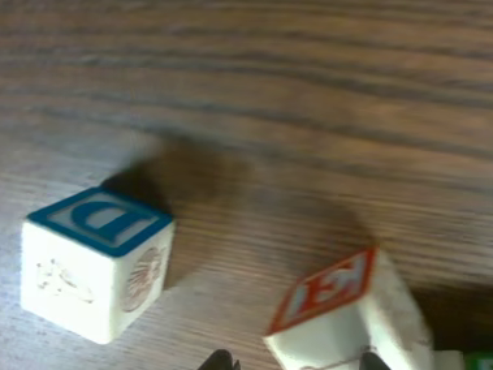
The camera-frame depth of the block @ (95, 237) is 11 cm.
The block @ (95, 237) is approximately 4 cm in width.
